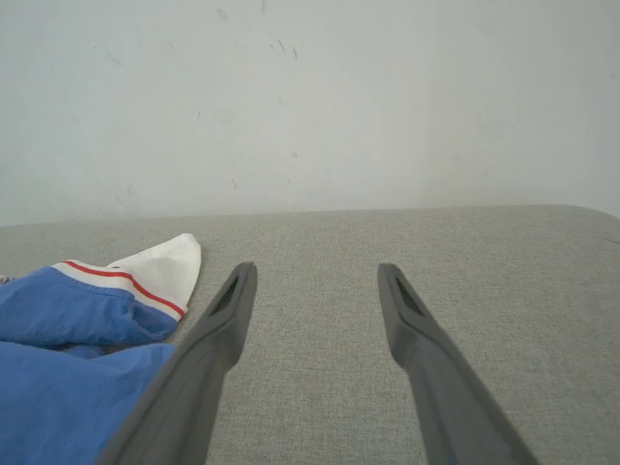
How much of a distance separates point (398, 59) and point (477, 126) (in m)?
0.158

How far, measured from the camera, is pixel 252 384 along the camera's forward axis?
0.695ft

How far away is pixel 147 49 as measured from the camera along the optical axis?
483 mm

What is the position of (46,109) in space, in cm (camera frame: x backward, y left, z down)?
(-56.9, 47.8, -22.3)

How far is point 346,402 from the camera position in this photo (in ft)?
0.634

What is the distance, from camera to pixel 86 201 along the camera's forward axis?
67.8 cm

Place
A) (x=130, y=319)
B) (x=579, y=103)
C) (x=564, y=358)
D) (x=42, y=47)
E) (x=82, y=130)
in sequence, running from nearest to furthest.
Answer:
(x=564, y=358)
(x=130, y=319)
(x=579, y=103)
(x=42, y=47)
(x=82, y=130)

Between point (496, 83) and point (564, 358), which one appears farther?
point (496, 83)

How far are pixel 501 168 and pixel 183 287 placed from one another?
1.622ft

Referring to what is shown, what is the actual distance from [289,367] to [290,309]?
5.5 cm

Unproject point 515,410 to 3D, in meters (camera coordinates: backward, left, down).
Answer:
(-0.176, -0.118, 0.103)

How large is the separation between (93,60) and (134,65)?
0.071m

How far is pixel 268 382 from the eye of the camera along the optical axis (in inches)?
8.30

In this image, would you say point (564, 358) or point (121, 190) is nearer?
point (564, 358)

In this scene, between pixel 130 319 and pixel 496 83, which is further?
pixel 496 83

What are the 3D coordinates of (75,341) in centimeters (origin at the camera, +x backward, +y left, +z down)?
(-23.2, 17.2, 8.0)

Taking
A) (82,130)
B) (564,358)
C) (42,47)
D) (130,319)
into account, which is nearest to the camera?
(564,358)

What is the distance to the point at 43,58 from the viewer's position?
0.515m

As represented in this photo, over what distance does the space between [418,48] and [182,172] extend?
0.448 meters

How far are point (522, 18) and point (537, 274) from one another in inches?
13.44

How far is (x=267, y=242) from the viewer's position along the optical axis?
0.366 meters

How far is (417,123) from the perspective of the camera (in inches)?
18.96

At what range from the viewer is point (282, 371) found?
0.713 feet
